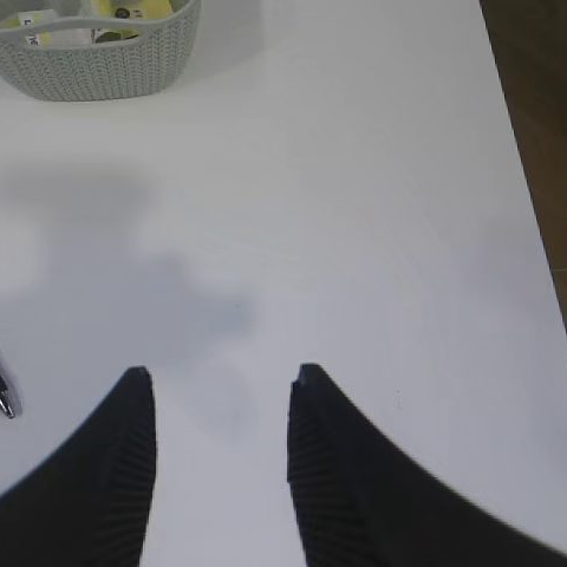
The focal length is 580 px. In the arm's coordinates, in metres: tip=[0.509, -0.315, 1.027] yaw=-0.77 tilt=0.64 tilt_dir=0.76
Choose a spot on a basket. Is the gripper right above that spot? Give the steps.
Basket: pixel (76, 53)
Going straight down, the gripper lands at: (198, 386)
Offset right in the picture ≈ -0.074 m
Offset up in the picture ≈ 0.193 m
Picture right, in the arm's axes = (cos(yaw), sin(yaw)) = (cos(-0.77), sin(-0.77)) = (0.718, -0.696)
Picture up, in the arm's axes = (-sin(yaw), cos(yaw)) = (0.696, 0.718)
Move = offset right * picture right + offset up * picture up = -0.074 * (0.718, -0.696) + 0.193 * (0.696, 0.718) = (0.081, 0.190) m
New position = tip + move = (0.509, -0.315) + (0.081, 0.190) = (0.590, -0.125) m
Distance to move = sqrt(0.081^2 + 0.190^2) = 0.207 m
Lined up (within 0.02 m)? 0.207 >= 0.02, so no
